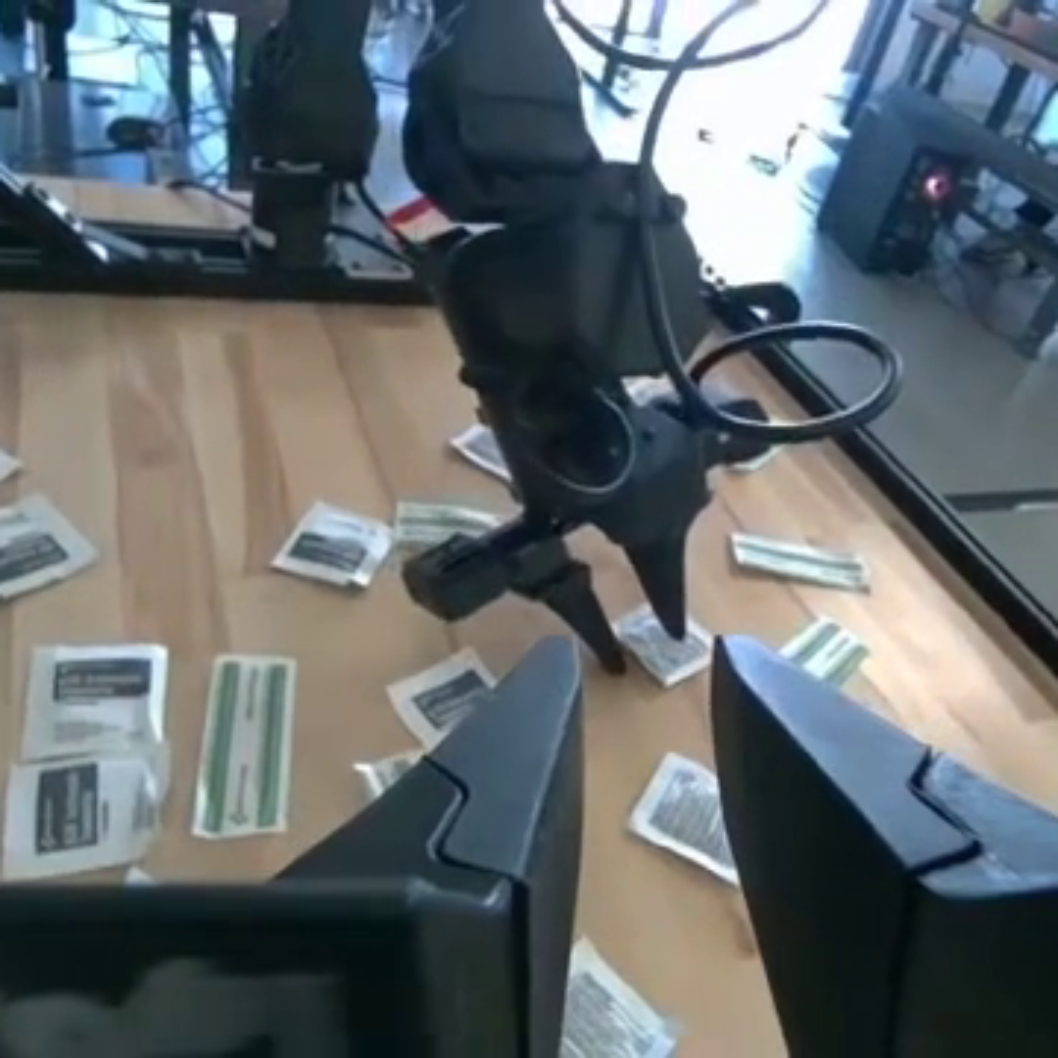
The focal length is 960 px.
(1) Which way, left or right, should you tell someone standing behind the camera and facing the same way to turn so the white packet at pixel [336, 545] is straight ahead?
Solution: Left.
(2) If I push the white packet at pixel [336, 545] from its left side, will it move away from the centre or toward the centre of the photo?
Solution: Toward the centre.
